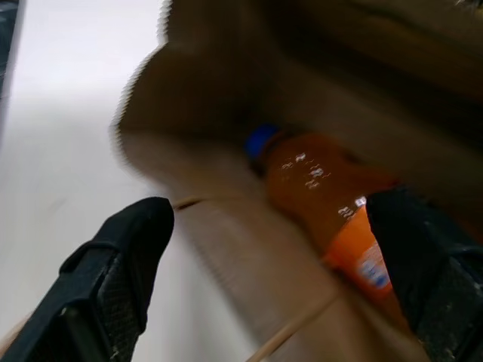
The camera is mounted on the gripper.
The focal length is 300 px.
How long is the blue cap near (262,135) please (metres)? 0.025 metres.
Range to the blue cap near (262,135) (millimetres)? 196 millimetres.
